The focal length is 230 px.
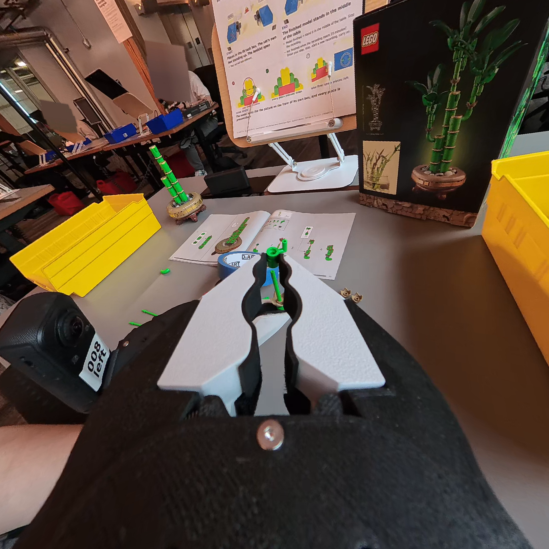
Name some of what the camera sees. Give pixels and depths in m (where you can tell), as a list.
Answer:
- rod (276, 288)
- partly built bamboo model (178, 193): 0.599 m

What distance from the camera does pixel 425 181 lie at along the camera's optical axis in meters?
0.344

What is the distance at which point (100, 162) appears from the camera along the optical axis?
2932 mm

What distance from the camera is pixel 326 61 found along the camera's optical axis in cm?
40.1

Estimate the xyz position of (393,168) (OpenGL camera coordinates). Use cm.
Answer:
(19.0, 16.9, -36.8)

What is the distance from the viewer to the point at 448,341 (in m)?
0.247

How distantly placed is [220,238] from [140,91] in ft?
21.008

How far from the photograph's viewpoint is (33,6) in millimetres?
4472

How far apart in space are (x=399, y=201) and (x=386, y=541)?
44.0cm

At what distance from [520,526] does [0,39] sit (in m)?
8.126

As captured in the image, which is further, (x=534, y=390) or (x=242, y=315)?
(x=534, y=390)

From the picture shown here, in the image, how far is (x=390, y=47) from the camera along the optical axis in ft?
0.921

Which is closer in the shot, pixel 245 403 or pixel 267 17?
pixel 245 403

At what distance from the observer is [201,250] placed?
51.9cm

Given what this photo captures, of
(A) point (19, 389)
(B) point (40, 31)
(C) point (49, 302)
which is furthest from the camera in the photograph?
(B) point (40, 31)

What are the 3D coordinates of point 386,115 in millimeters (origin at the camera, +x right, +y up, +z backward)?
(160, 228, -330)

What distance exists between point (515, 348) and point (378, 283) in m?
0.146

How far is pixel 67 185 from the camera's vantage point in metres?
4.086
